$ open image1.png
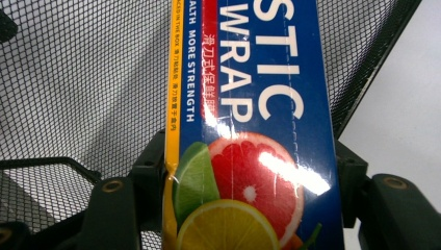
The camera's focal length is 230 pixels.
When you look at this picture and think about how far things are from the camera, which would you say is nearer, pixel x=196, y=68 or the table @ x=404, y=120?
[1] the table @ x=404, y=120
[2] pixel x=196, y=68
2

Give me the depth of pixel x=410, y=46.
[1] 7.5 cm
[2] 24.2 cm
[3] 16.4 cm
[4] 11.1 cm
3

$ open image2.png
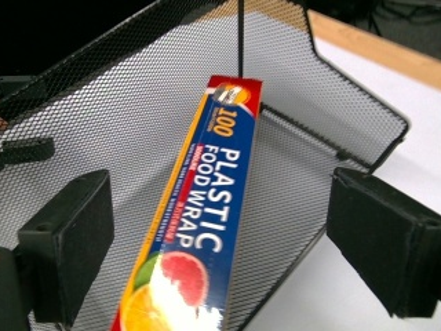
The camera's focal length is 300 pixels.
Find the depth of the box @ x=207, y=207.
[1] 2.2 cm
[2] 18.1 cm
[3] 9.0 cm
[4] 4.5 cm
2

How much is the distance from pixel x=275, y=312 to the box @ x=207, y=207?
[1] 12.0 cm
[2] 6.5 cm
1

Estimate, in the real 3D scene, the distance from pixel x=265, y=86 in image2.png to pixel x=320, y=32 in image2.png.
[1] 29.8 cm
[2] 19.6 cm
2

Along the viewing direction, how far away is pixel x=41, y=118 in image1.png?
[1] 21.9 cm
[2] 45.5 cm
1

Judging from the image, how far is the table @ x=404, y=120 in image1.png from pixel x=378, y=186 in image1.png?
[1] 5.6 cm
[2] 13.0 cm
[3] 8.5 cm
2

